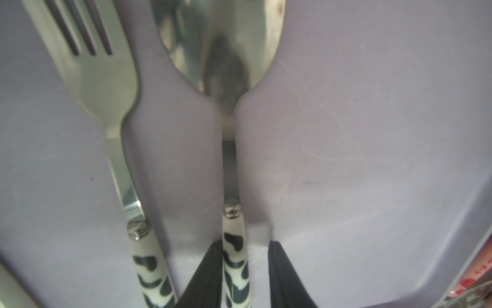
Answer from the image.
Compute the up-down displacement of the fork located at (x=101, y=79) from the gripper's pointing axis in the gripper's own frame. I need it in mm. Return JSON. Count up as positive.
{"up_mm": 83}
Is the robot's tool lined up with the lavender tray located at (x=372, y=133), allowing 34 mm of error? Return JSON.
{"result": false}
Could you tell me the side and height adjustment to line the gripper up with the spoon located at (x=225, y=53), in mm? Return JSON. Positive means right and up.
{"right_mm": -6, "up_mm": 90}
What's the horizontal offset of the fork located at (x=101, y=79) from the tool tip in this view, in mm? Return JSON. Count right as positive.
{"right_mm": -45}
